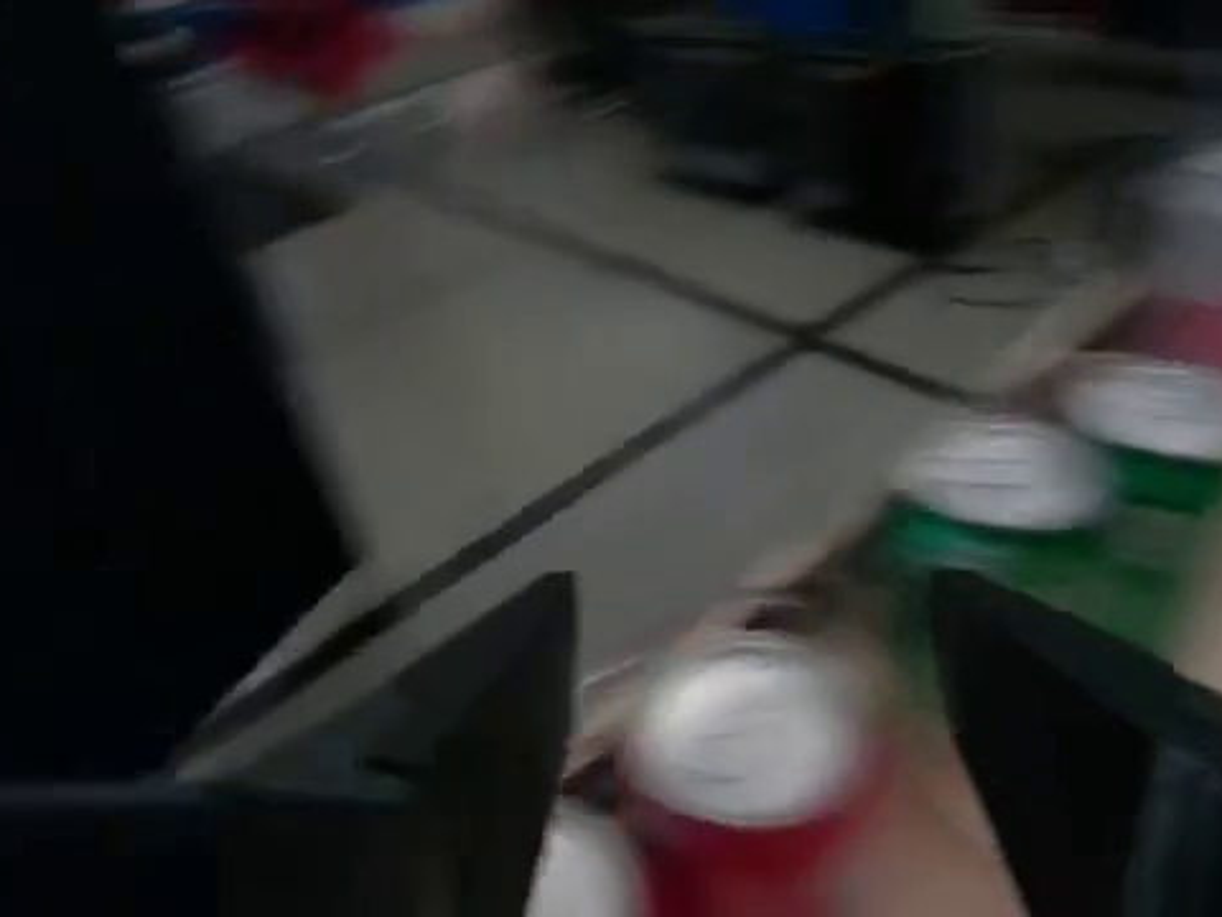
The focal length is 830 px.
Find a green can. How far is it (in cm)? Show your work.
Position in the image: (1001, 485)
Edge pixels: (894, 597), (1095, 449)
Size in pixels = sqrt((1095 - 894)^2 + (597 - 449)^2) = 250 px
Physical size: about 7.8 cm
Depth = focal length * physical size / size in pixels = 830 * 7.8 / 250 = 25.9 cm
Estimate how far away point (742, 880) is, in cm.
22.0
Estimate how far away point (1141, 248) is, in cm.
45.8
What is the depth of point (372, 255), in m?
2.946
